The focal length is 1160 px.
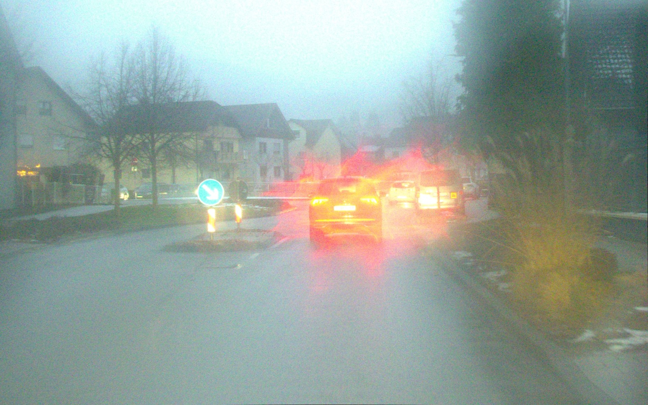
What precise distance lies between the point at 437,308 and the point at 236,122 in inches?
513

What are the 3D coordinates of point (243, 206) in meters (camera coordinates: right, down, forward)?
(-2.21, 0.23, 32.50)

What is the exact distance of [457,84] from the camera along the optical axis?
131 feet

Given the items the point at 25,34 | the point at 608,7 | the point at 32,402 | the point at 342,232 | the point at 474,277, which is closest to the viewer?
the point at 32,402

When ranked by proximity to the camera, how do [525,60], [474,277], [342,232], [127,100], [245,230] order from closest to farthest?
[474,277] < [342,232] < [245,230] < [525,60] < [127,100]

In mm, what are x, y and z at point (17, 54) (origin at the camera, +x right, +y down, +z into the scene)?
(-6652, -3130, 25305)

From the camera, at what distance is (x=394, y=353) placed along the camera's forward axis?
34.2ft

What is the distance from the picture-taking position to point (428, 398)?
826 centimetres

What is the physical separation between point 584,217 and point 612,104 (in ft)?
72.5

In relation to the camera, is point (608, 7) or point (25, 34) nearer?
point (25, 34)

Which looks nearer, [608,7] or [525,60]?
[525,60]

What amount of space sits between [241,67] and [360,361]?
16.7 m

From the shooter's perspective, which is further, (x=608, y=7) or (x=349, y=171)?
(x=608, y=7)

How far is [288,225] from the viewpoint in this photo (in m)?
32.2

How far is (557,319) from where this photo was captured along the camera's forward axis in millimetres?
11424

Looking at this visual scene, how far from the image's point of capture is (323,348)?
10603 millimetres

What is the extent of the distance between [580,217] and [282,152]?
13872 millimetres

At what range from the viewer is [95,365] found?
9835 millimetres

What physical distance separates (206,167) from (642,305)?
16749 millimetres

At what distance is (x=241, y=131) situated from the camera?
26.2 meters

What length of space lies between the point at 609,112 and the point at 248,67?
13.0 meters

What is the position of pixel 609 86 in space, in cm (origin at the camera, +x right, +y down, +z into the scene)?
(974, -375, 3918)

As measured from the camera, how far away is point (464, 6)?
3879cm
